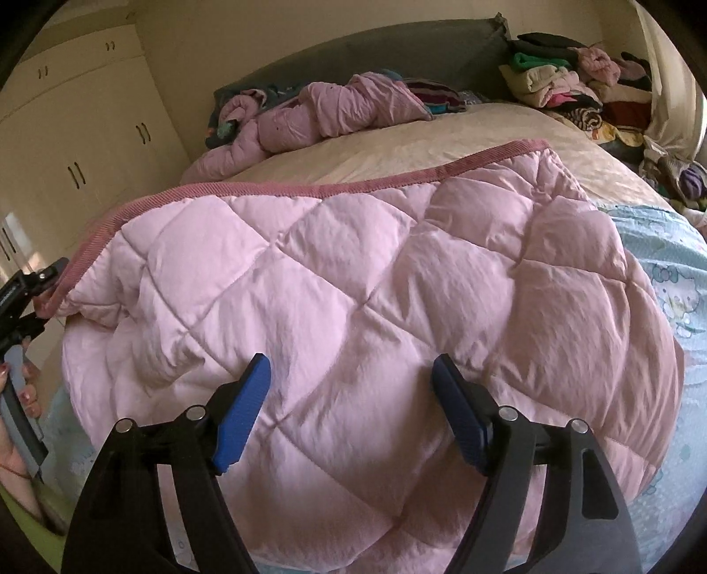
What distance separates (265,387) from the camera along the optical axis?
0.106m

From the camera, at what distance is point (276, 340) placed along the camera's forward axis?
0.412 ft

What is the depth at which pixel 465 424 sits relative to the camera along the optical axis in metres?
0.074

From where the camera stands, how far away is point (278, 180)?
0.791 m

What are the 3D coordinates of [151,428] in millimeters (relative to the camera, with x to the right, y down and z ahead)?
(-66, 46, 62)

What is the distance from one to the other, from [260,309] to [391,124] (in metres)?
1.116

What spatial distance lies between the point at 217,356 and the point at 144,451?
67 millimetres

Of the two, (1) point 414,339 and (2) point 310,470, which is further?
(1) point 414,339

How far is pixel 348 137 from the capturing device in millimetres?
1006

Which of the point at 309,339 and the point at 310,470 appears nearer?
the point at 310,470

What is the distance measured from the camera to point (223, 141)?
47.87 inches

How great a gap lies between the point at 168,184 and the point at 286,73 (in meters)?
1.510

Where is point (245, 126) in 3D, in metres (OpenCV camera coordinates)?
(-0.556, -0.859, 1.166)

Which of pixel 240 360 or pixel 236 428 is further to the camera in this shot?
pixel 240 360

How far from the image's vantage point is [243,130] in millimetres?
1168

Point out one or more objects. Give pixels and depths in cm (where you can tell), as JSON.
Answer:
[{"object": "pink quilted jacket", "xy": [354, 309], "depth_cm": 14.2}, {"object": "blue sheet", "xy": [672, 274]}]

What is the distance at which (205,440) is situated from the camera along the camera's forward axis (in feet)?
0.208

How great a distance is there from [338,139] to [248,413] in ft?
3.813
